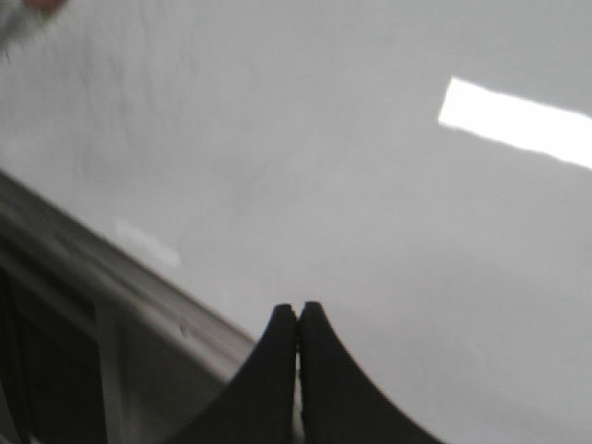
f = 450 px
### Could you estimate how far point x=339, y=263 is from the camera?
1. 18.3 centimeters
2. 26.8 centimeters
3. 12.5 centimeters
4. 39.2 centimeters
1. 18.3 centimeters

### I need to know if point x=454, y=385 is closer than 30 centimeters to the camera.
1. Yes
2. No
1. Yes

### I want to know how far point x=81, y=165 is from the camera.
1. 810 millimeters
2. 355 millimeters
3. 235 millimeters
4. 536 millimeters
3. 235 millimeters

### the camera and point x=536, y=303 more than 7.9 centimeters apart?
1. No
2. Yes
2. Yes

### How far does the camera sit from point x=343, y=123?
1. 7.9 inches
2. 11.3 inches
1. 7.9 inches

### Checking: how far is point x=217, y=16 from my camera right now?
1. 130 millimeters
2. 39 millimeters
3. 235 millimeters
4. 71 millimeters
3. 235 millimeters

